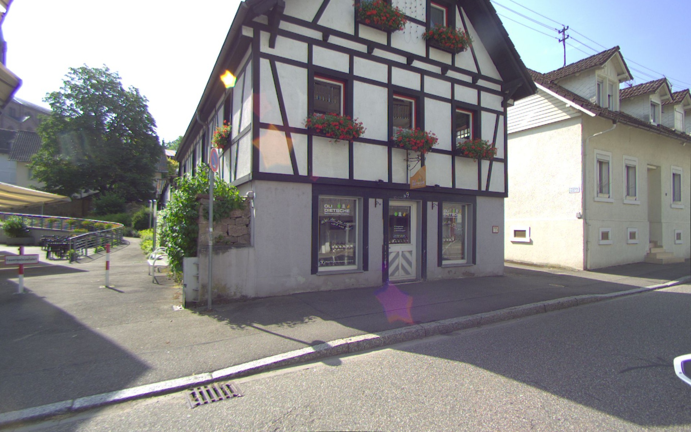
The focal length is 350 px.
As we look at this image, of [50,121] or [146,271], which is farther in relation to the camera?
[50,121]

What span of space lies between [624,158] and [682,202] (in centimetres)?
587

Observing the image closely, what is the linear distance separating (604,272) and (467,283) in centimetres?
610

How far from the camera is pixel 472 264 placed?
10.2m

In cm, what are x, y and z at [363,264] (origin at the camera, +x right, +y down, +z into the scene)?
(36, 104, 840)

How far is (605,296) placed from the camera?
27.4 ft

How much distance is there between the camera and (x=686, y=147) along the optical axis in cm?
1720

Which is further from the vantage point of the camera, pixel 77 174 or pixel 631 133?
pixel 77 174

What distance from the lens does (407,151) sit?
8989 millimetres

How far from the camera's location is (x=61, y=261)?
1477 centimetres

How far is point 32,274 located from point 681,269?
20.9 meters

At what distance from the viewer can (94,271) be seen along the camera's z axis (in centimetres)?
1096

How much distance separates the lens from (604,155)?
526 inches

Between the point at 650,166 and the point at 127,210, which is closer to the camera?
the point at 650,166

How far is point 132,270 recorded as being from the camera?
11.5 m

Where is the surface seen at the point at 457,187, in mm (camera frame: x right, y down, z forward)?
(3046, -823, 9835)

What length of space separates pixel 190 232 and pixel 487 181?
806 centimetres

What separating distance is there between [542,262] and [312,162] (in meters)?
10.4

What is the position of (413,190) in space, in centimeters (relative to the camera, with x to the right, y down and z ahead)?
(167, -69, 908)

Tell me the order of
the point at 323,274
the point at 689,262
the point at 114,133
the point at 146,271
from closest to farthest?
1. the point at 323,274
2. the point at 146,271
3. the point at 689,262
4. the point at 114,133

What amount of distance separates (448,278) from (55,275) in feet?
36.3

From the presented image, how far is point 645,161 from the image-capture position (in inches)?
591

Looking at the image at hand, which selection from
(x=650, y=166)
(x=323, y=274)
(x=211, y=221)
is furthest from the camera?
(x=650, y=166)
